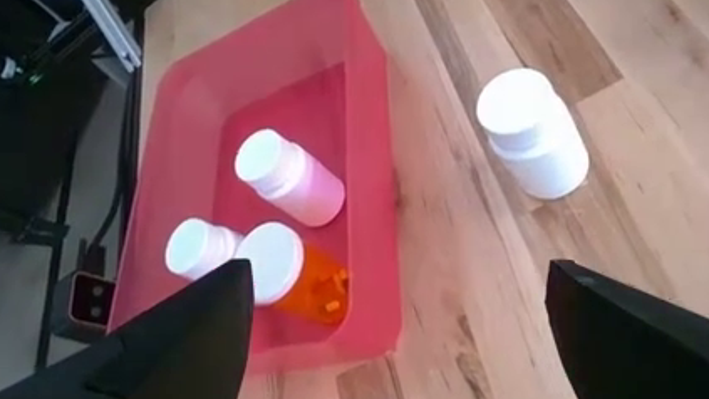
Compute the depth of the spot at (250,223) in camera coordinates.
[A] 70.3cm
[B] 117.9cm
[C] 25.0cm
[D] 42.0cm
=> D
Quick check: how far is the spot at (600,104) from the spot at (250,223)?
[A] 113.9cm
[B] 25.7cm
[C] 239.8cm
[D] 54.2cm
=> B
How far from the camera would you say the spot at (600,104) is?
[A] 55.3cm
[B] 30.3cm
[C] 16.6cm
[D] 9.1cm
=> B
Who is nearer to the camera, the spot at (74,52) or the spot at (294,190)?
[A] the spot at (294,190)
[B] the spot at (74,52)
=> A
